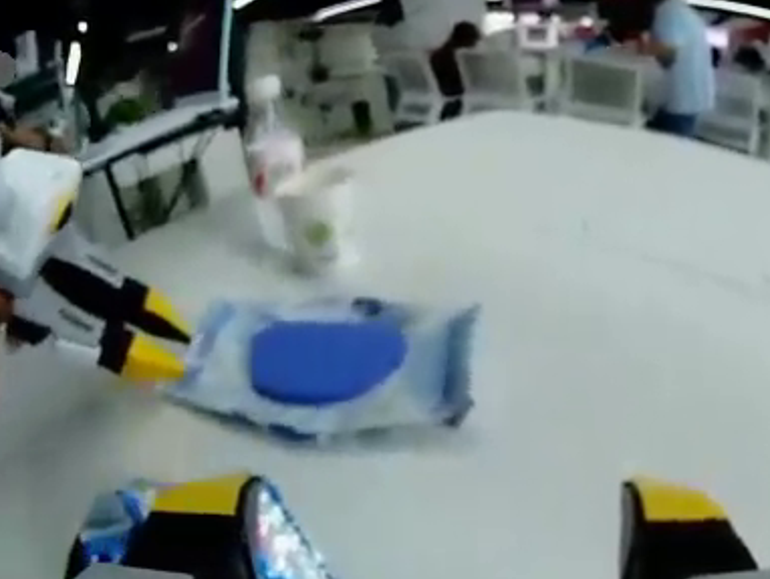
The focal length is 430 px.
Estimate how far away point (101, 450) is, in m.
0.208
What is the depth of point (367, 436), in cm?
22.3
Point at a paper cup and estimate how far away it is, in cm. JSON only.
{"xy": [317, 202], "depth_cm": 33.0}
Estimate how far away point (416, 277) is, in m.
0.359
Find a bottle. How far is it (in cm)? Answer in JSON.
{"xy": [273, 148], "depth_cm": 36.7}
